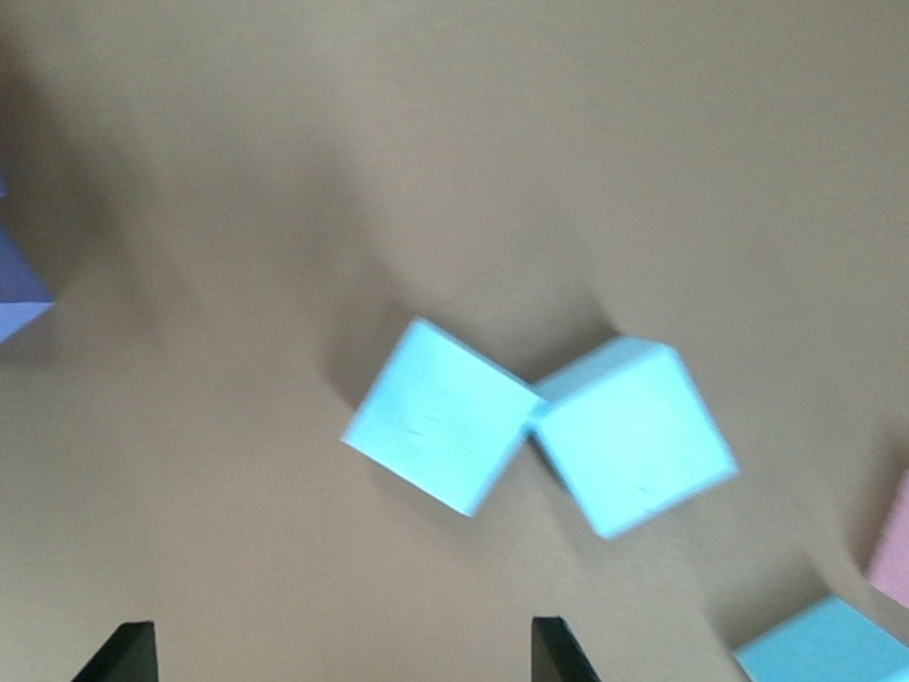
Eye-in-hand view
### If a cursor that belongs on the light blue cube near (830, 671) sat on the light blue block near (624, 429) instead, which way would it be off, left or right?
left

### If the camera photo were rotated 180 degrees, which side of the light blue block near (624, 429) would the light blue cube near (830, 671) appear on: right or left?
left

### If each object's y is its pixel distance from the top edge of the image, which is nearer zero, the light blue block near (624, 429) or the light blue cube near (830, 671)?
the light blue block

